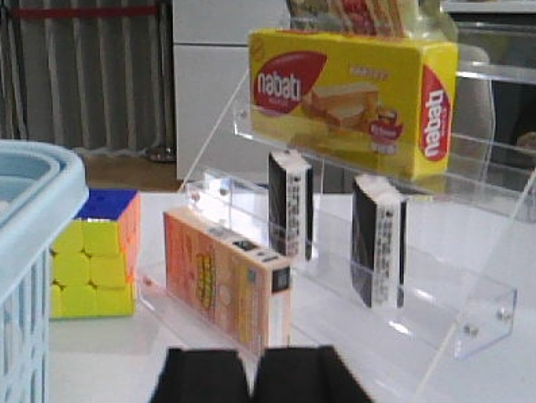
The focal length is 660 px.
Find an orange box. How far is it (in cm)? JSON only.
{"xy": [353, 98], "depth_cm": 49.6}
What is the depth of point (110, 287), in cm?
57.2
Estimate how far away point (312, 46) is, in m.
0.524
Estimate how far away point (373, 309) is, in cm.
43.7
